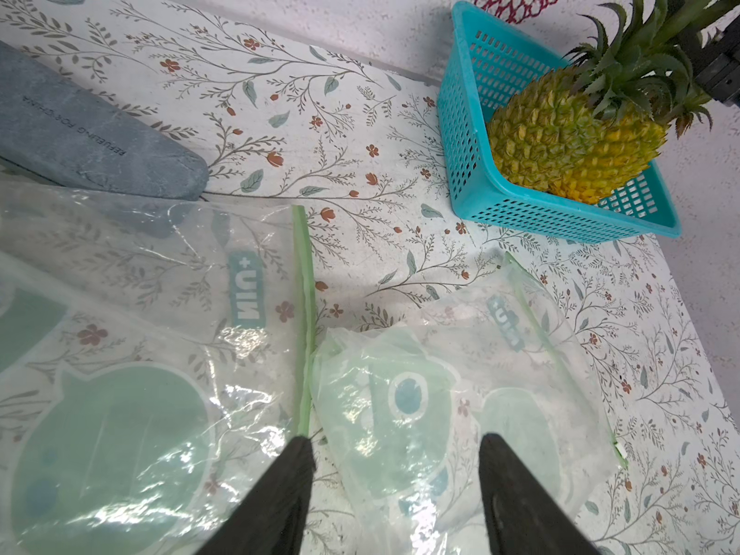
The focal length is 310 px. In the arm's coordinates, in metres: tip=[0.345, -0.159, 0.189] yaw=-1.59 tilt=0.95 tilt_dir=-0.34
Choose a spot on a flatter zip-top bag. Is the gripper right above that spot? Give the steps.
Flatter zip-top bag: at (125, 385)
Spot straight below the gripper: (310, 431)
Error right in the picture ≈ -0.126 m
Error up in the picture ≈ 0.029 m
Picture right, in the arm's axes = (cos(yaw), sin(yaw)) = (cos(-1.59), sin(-1.59)) = (-0.019, -1.000)
Picture up, in the arm's axes = (-sin(yaw), cos(yaw)) = (1.000, -0.019)
Move = error right · picture right + error up · picture up = -0.126 · (-0.019, -1.000) + 0.029 · (1.000, -0.019) = (0.031, 0.125) m
Target = tip + move = (0.345, -0.159) + (0.031, 0.125) = (0.376, -0.034) m
Length of the move = √(0.031² + 0.125²) = 0.129 m
Lined up (within 0.02 m)? 0.129 ≥ 0.02, so no
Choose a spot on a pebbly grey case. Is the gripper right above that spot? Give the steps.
Pebbly grey case: at (77, 134)
Spot straight below the gripper: (310, 431)
Error right in the picture ≈ -0.190 m
Error up in the picture ≈ 0.184 m
Picture right, in the arm's axes = (cos(yaw), sin(yaw)) = (cos(-1.59), sin(-1.59)) = (-0.019, -1.000)
Picture up, in the arm's axes = (-sin(yaw), cos(yaw)) = (1.000, -0.019)
Move = error right · picture right + error up · picture up = -0.190 · (-0.019, -1.000) + 0.184 · (1.000, -0.019) = (0.188, 0.187) m
Target = tip + move = (0.345, -0.159) + (0.188, 0.187) = (0.533, 0.028) m
Length of the move = √(0.188² + 0.187²) = 0.265 m
Lined up (within 0.02 m)? 0.265 ≥ 0.02, so no
